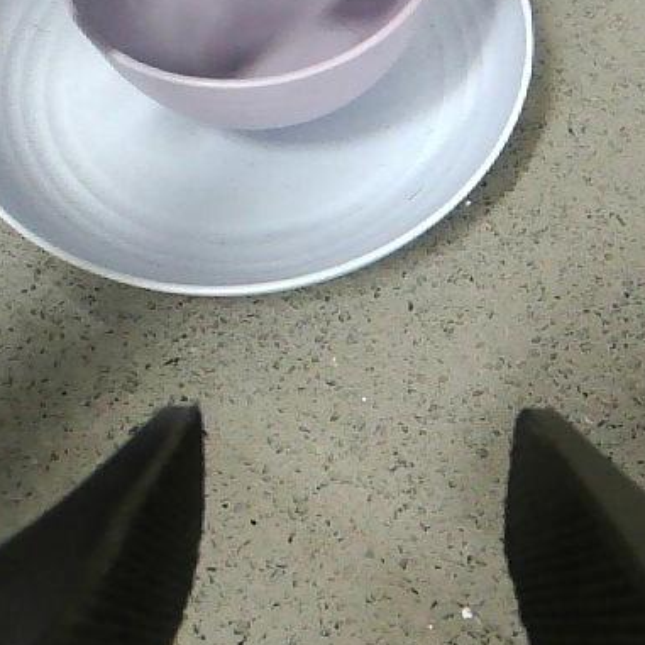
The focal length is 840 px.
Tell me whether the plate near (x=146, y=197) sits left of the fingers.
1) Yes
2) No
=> 1)
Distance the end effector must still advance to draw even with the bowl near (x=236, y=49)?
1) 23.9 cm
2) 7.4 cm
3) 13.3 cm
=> 1)
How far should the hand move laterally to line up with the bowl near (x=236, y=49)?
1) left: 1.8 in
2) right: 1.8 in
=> 1)
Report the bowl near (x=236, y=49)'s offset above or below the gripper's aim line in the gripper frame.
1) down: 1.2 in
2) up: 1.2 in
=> 2)
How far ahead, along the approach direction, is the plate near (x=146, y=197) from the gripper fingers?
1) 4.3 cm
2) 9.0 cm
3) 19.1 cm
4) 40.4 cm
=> 3)
